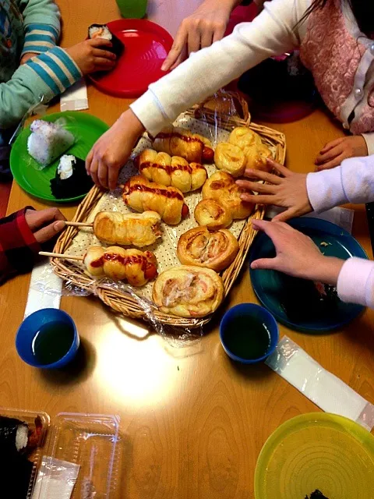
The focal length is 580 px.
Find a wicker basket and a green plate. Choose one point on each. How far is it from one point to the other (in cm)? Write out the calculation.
Wicker basket: pixel (243, 239), depth ≈ 88.1 cm
Green plate: pixel (44, 176), depth ≈ 98.8 cm
Gap across the image ≈ 34.4 cm
Depth gap = 98.8 - 88.1 = 10.7 cm
Total distance = √(gap across the image² + depth gap²) = √(34.4² + 10.7²) = 36.0 cm
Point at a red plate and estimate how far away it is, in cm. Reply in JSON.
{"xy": [135, 58], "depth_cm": 108.9}
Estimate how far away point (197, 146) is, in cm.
94.8
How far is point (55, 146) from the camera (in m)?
0.983
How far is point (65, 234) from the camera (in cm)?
89.5
